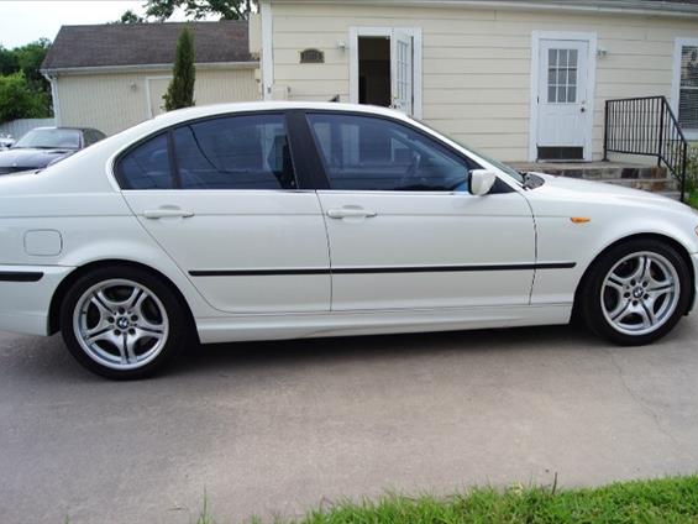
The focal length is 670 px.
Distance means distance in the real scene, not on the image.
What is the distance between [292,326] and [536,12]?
29.3ft

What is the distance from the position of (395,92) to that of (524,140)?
8.54 feet

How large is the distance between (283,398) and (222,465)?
0.75m

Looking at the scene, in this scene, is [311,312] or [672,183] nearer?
[311,312]

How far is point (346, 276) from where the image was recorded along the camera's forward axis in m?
4.00

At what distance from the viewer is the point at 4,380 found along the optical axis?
4.09m

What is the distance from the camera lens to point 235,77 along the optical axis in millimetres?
22798

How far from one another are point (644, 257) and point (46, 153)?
10902 mm

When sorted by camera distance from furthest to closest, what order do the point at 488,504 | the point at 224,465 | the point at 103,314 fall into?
1. the point at 103,314
2. the point at 224,465
3. the point at 488,504

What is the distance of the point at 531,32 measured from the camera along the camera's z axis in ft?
36.3

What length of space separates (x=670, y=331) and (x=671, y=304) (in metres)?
0.27

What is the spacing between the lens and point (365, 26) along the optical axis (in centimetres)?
1034

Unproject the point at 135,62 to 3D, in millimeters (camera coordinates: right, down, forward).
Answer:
(-7136, -6661, 22244)

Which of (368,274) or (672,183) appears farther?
(672,183)

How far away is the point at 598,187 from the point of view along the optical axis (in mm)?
4647

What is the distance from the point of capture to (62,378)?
4081 mm

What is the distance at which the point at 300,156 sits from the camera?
4.03 metres

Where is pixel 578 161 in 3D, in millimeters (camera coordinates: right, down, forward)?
(3965, -1738, 11665)

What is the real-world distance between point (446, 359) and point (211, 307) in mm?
1498

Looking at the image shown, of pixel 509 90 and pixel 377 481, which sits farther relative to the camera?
pixel 509 90

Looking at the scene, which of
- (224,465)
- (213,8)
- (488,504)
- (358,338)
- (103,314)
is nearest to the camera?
(488,504)

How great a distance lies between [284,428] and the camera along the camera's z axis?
3353 millimetres

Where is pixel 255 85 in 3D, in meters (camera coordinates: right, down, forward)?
(-3.21, -6.03, 22.89)
